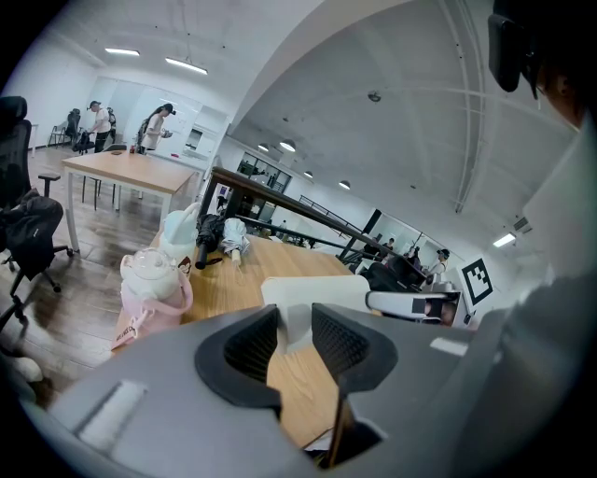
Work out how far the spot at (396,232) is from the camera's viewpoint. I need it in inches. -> 194in.
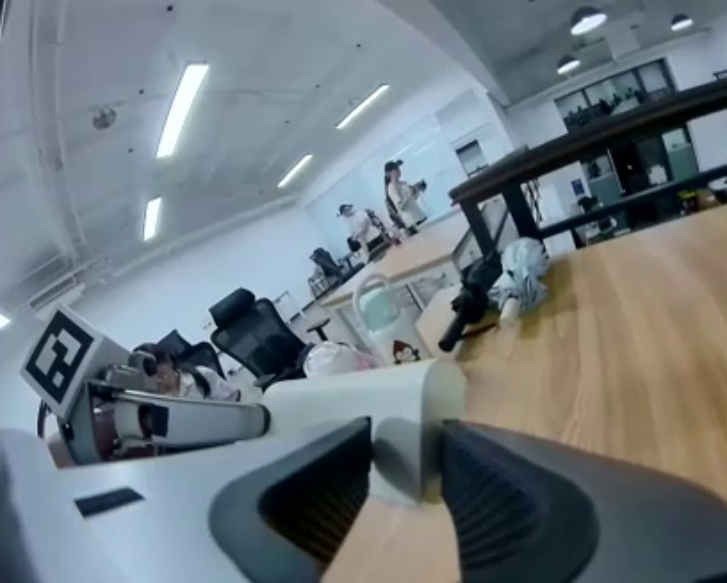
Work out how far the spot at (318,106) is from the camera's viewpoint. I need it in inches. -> 175in.
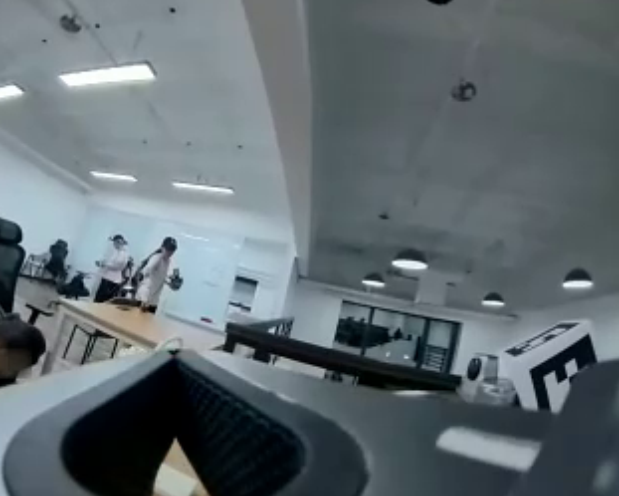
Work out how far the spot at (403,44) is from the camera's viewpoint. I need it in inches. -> 102in.
